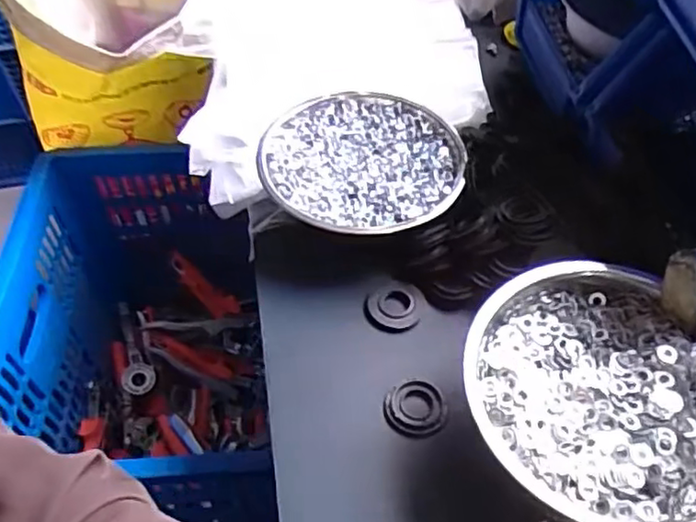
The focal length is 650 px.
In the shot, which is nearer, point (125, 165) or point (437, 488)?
point (437, 488)

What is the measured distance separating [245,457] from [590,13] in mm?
533

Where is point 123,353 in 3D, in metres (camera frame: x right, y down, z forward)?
(-0.350, 0.146, 1.039)

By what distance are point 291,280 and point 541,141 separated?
24.9 centimetres

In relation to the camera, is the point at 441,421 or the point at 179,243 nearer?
the point at 441,421

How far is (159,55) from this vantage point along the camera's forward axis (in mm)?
779

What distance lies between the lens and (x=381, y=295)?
52.1 cm

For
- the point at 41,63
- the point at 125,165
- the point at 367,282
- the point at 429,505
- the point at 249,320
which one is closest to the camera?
the point at 429,505

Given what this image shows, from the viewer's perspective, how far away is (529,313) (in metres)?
0.432

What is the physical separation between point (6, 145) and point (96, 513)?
120.0cm

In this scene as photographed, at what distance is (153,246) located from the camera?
1.042 metres

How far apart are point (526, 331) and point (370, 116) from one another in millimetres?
265

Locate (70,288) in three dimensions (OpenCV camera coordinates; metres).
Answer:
(-0.380, 0.039, 0.924)

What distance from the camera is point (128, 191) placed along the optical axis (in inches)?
38.00

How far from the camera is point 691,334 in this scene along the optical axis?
0.421 metres

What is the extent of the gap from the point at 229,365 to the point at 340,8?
554 millimetres

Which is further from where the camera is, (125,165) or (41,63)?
(125,165)

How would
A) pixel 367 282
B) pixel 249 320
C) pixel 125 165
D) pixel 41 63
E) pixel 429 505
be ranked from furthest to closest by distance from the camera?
pixel 249 320 > pixel 125 165 > pixel 41 63 > pixel 367 282 > pixel 429 505

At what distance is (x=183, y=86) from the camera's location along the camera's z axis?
34.42 inches

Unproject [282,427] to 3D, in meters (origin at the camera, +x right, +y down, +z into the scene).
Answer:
(-0.045, 0.117, 0.452)

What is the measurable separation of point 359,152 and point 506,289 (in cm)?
20.5

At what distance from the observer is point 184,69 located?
836 millimetres

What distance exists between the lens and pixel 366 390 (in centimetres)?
45.9
